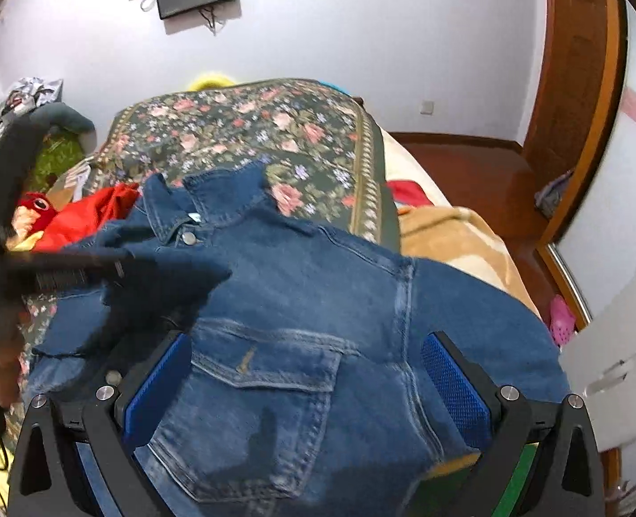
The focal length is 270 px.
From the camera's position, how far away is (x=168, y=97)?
625 millimetres

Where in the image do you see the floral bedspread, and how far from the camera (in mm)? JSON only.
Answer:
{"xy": [247, 128], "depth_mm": 528}

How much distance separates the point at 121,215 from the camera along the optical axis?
15.08 inches

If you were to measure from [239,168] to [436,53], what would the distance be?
154.3 cm

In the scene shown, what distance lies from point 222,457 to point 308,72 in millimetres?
1575

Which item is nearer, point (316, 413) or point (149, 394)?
point (149, 394)

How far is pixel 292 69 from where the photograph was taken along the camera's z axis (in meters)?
1.210

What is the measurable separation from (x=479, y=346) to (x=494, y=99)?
1.936 meters

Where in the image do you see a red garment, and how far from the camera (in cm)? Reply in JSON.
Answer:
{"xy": [91, 213], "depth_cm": 37.8}

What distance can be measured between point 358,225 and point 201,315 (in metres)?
0.213

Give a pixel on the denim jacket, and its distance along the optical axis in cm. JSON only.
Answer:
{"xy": [313, 319], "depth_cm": 24.0}

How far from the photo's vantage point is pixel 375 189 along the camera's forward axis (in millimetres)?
393

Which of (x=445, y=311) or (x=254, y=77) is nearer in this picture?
(x=445, y=311)

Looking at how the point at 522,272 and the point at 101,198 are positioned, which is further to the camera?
the point at 522,272

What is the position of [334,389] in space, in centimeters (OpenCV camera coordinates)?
(1.3, 9.6, 18.6)

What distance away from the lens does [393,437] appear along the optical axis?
0.153 metres

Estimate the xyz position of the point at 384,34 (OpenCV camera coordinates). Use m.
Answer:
(0.372, -1.190, 1.072)

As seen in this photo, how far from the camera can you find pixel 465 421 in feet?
0.231

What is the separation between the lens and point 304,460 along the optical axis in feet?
0.447

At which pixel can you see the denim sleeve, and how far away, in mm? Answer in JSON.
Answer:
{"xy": [485, 323], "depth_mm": 232}

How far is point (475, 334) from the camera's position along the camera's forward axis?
22.6cm
